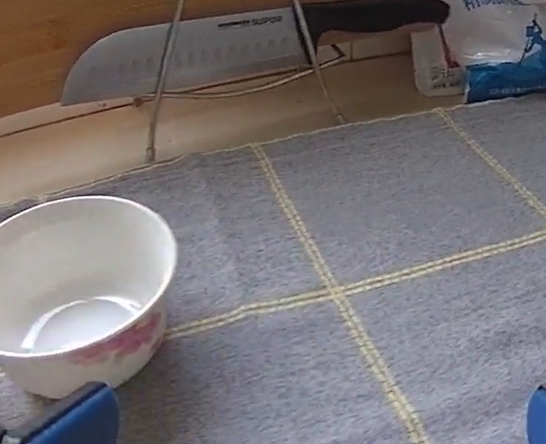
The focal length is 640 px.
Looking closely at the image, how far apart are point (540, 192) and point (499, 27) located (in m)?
0.169

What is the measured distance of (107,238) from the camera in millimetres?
319

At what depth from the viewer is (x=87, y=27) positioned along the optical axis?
40.9 cm

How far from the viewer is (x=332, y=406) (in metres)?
0.271

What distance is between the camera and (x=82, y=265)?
1.059ft

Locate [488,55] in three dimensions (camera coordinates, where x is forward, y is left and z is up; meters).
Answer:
(0.487, -0.174, 0.137)

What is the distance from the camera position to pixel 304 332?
1.012 ft

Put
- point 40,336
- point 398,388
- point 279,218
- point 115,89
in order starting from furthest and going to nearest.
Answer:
1. point 115,89
2. point 279,218
3. point 40,336
4. point 398,388

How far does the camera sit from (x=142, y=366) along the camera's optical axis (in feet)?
0.929

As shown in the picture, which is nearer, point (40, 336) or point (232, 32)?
point (40, 336)

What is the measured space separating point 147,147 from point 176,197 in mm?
77

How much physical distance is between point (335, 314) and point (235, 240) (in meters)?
0.082

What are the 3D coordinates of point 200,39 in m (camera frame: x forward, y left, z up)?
(0.430, 0.051, 0.127)

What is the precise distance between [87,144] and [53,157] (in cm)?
2.9

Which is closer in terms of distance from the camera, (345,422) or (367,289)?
(345,422)

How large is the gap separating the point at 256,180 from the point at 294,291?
0.360ft

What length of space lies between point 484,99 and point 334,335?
286 millimetres

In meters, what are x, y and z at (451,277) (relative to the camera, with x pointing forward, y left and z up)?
(0.334, -0.096, -0.030)

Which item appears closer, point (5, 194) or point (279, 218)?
point (279, 218)

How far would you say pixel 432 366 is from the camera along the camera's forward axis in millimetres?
285

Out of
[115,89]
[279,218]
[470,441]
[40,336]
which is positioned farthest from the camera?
[115,89]

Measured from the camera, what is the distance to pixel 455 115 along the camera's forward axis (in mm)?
478

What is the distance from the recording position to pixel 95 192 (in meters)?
0.415
